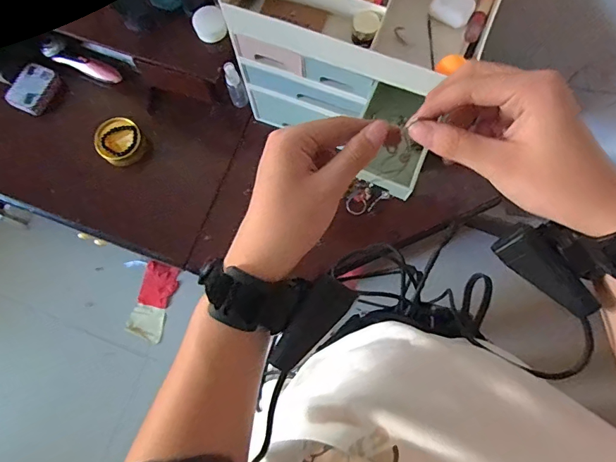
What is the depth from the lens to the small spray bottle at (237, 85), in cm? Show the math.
Opposite edges: (227, 62), (242, 108)
Real span parallel to the image plane ≈ 8.7 cm
Apparent span = √((242 - 227)² + (108 - 62)²) = 48 px
Focal length ≈ 420 px
Distance = focal length · real span / apparent span = 420 · 8.7 / 48 = 76.1 cm
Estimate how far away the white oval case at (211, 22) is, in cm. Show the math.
Opposite edges: (209, 5), (209, 43)
Real span parallel to the image plane ≈ 6.7 cm
Apparent span = 43 - 5 = 38 px
Distance = focal length · real span / apparent span = 420 · 6.7 / 38 = 74.1 cm
